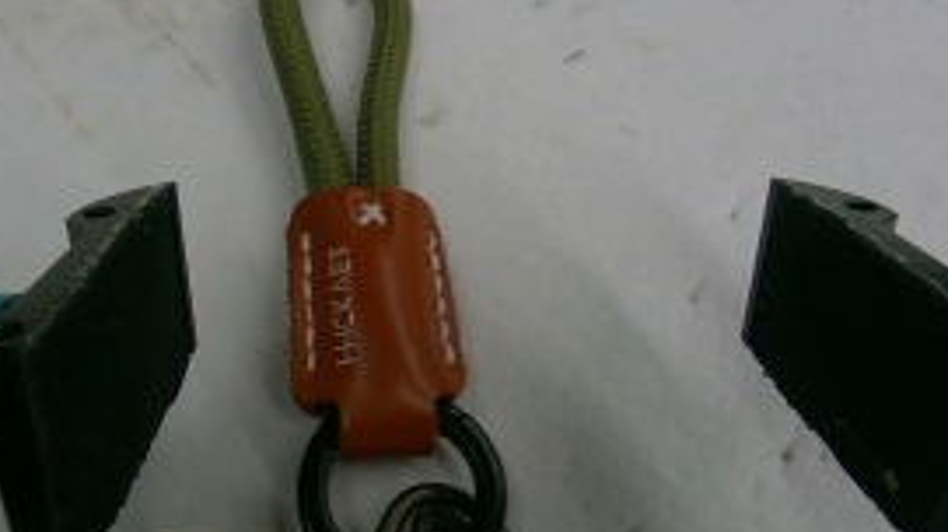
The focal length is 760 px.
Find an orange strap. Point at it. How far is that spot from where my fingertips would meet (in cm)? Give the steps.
Where the fingertips would meet: pixel (468, 313), depth ≈ 11.2 cm
Orange strap: pixel (376, 337), depth ≈ 10.2 cm
Ahead = object depth − fingertip depth = 10.2 − 11.2 = -1.0 cm
Right of the fingertips ≈ -1.3 cm
Down from the fingertips ≈ 0.3 cm
Distance = √(ahead² + right² + down²) = √((-1.0)² + (-1.3)² + 0.3²) = 1.7 cm
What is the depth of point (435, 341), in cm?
10.4
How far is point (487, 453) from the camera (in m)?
0.105
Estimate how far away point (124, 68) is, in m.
0.135
